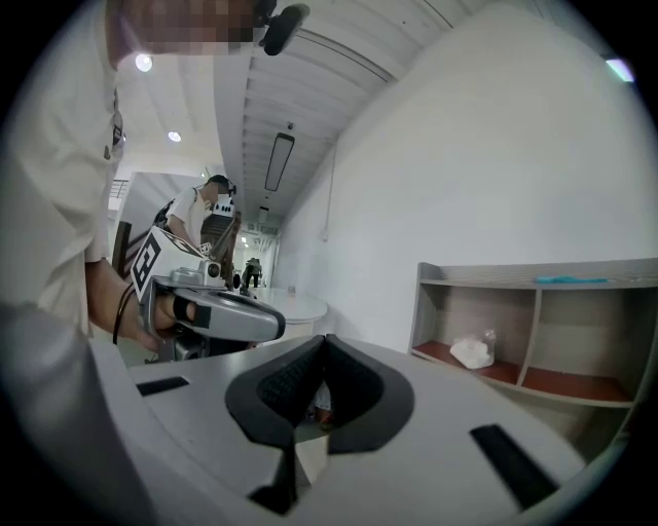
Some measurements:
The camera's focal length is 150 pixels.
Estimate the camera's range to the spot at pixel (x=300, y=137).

1.571 m

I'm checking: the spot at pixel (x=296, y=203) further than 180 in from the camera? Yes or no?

no

